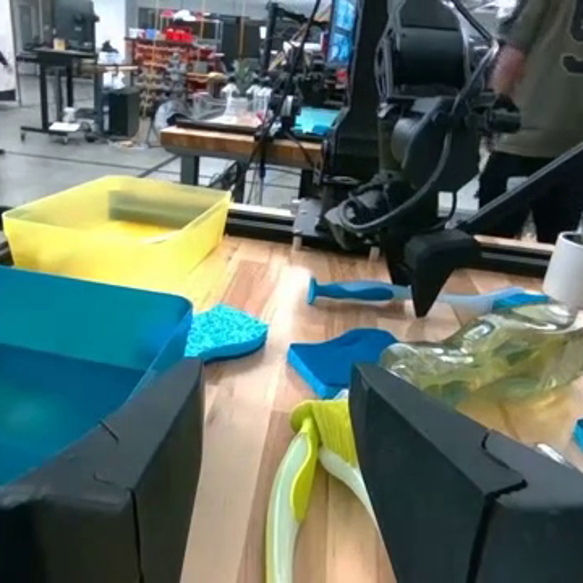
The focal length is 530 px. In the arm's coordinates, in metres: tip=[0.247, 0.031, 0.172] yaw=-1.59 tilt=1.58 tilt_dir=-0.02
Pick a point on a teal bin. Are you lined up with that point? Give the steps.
Teal bin: pixel (68, 365)
Spot straight below the gripper: below the picture
Offset right in the picture ≈ -0.136 m
Offset up in the picture ≈ 0.278 m
Picture right, in the arm's axes = (cos(yaw), sin(yaw)) = (cos(-1.59), sin(-1.59)) = (-0.019, -1.000)
Picture up, in the arm's axes = (-sin(yaw), cos(yaw)) = (1.000, -0.019)
Move = offset right · picture right + offset up · picture up = -0.136 · (-0.019, -1.000) + 0.278 · (1.000, -0.019) = (0.281, 0.131) m
Goal = tip + move = (0.247, 0.031) + (0.281, 0.131) = (0.528, 0.162) m
Distance to move = √(0.281² + 0.131²) = 0.310 m
Lined up (within 0.02 m)? 0.310 ≥ 0.02, so no
